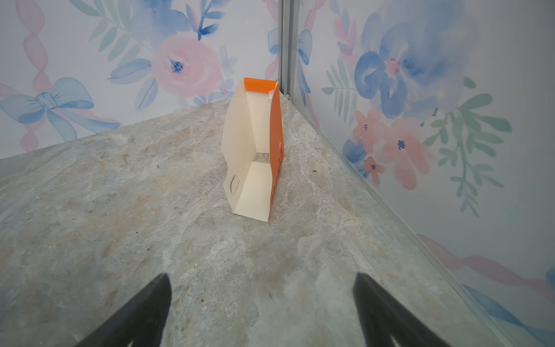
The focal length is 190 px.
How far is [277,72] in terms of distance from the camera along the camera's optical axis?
51.4 centimetres

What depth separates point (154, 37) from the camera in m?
0.383

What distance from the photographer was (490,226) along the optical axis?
0.686 feet

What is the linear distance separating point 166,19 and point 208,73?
11.8cm

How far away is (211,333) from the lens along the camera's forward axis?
0.675 feet

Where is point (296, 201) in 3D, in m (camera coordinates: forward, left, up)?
(0.297, -0.052, -0.040)

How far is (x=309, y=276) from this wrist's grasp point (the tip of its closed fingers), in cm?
16.4

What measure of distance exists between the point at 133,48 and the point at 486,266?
24.71 inches

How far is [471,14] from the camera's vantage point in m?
0.177

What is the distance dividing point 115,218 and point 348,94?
431 millimetres

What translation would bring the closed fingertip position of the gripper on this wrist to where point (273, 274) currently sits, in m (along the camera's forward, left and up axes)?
(0.143, -0.015, -0.065)

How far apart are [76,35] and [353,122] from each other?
0.512 meters

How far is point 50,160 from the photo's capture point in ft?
1.271

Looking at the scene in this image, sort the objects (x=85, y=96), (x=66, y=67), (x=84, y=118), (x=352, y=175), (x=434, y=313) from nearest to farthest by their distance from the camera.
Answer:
(x=434, y=313)
(x=352, y=175)
(x=66, y=67)
(x=85, y=96)
(x=84, y=118)

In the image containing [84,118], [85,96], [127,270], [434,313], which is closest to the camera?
[434,313]

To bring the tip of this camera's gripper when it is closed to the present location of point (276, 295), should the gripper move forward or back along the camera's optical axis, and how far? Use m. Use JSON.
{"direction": "forward", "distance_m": 0.130}

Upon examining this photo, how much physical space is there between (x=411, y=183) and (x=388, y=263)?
118mm

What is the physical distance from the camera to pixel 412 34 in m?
0.227

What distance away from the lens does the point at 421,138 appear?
0.250 m

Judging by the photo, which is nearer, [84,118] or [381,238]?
[381,238]

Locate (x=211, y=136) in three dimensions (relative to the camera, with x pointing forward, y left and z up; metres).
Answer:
(0.406, 0.107, 0.073)

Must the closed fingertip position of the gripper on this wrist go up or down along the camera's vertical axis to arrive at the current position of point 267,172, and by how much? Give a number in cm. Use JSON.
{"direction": "up", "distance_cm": 5.1}

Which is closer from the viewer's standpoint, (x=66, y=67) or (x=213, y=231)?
(x=213, y=231)

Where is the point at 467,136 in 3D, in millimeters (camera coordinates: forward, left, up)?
(205, -218, 37)

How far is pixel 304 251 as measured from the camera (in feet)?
0.825

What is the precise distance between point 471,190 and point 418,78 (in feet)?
0.441

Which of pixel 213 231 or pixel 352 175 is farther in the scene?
pixel 352 175
